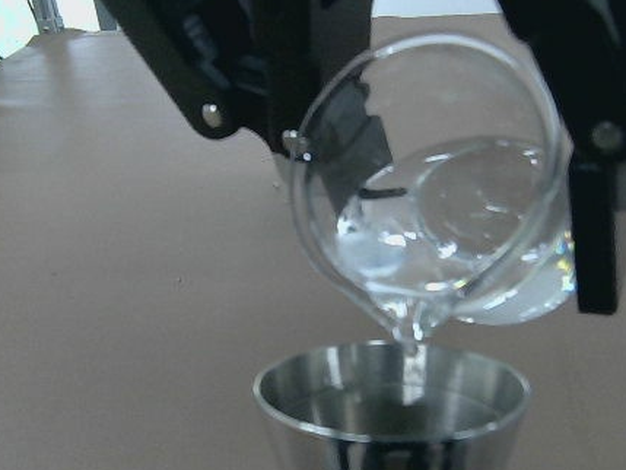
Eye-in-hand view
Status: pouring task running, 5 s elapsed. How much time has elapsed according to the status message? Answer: The status message says 5 s have elapsed.
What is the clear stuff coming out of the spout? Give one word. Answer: Liquid
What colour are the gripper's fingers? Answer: The gripper's fingers are black.
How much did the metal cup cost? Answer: Can't tell from the photo.
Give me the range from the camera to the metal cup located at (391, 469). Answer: 99 mm
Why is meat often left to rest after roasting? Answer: Resting helps the meat keep more of its juices when it is cut.
